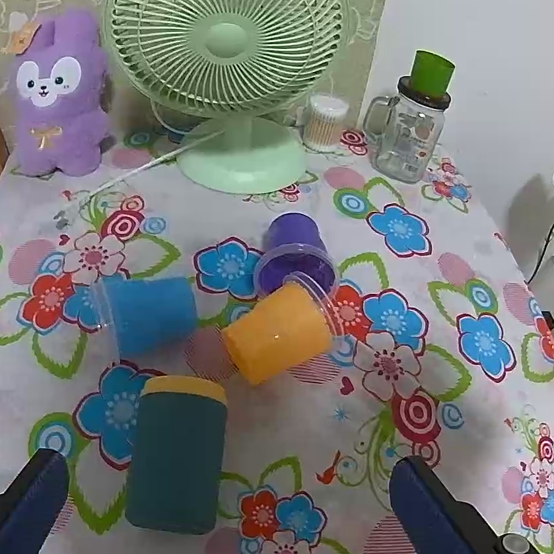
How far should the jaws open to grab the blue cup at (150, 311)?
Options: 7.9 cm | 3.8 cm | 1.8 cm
7.9 cm
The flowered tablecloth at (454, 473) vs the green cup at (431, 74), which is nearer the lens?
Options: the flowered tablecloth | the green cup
the flowered tablecloth
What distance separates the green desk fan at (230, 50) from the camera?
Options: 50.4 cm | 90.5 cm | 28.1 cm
28.1 cm
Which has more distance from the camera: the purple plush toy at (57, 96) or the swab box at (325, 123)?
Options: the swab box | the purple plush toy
the swab box
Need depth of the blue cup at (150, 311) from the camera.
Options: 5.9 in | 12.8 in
12.8 in
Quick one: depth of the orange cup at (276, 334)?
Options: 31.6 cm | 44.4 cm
31.6 cm
